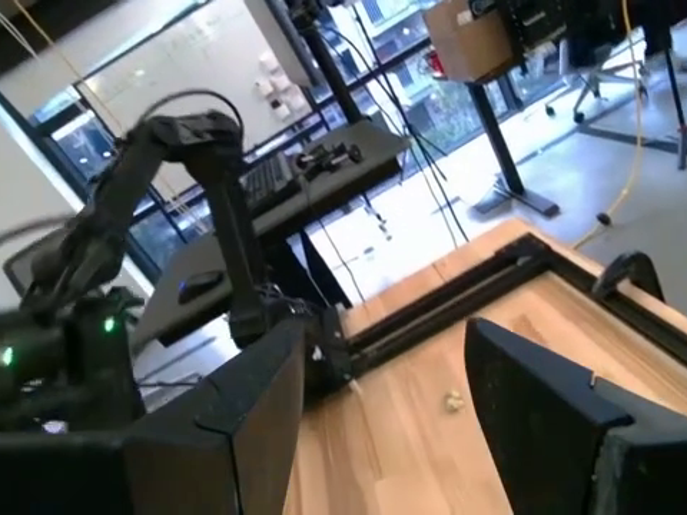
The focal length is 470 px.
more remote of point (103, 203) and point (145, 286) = Point (145, 286).
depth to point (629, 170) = 229 centimetres.
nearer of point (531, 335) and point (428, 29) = Point (531, 335).
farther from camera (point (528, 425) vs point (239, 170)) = Point (239, 170).
